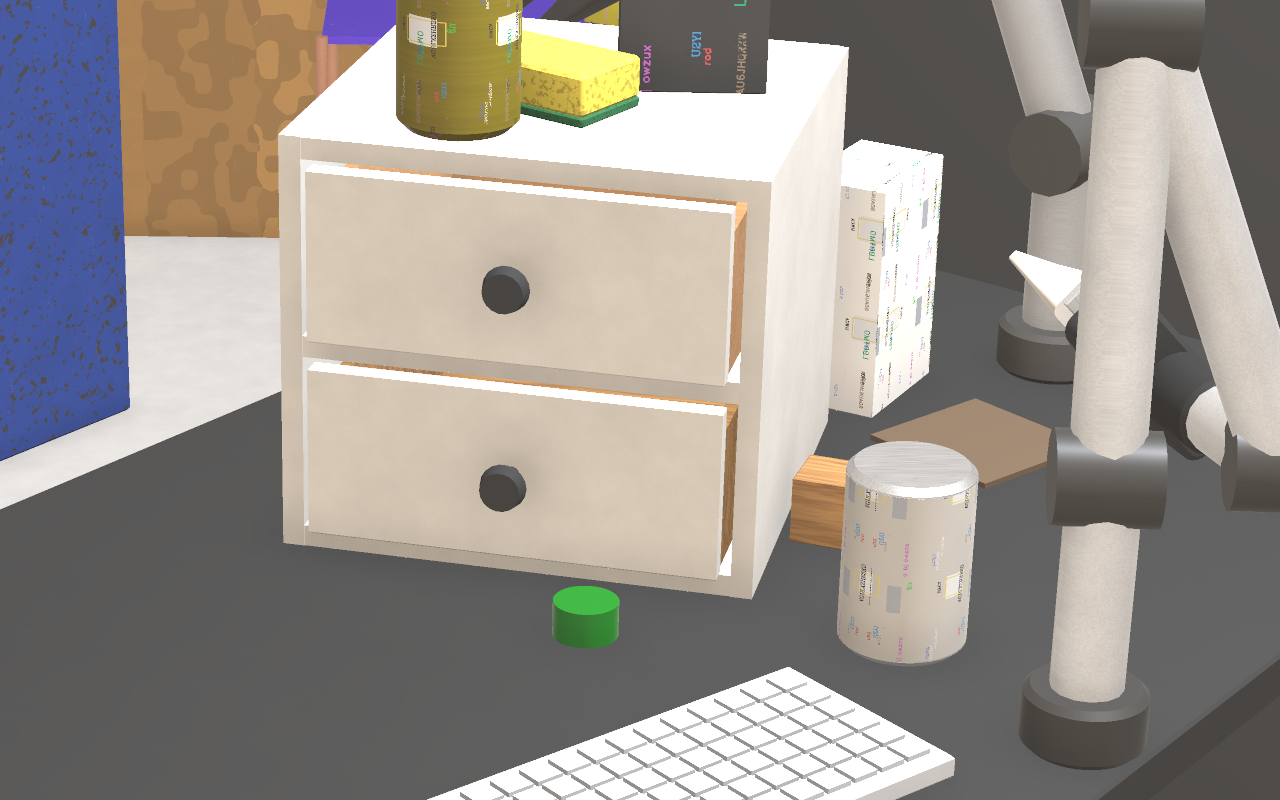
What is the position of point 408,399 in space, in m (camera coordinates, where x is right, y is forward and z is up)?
(-0.135, 1.888, 0.000)

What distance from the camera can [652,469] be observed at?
1.871 m

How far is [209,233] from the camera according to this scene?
5042mm

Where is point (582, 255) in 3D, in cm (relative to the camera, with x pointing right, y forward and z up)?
(-3.2, 183.2, 8.2)

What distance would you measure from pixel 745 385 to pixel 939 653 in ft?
0.616

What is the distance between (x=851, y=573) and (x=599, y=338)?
0.643 ft

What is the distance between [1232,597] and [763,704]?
0.338 m

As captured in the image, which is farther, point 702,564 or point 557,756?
point 702,564

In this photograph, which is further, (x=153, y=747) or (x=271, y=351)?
(x=271, y=351)

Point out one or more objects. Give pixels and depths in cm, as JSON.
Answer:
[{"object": "box", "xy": [884, 274], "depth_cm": 212.9}, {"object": "cylinder", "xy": [585, 617], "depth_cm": 182.8}]

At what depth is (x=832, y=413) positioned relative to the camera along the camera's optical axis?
2169 mm

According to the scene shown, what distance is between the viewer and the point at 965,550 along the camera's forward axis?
5.948 ft

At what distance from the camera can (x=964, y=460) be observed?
5.980 feet

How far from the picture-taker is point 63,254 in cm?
421.3

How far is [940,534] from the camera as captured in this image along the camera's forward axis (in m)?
1.795

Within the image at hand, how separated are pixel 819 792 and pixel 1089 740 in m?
0.157

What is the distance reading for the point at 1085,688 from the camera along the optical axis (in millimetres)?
1715

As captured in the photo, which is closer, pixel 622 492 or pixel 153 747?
pixel 153 747
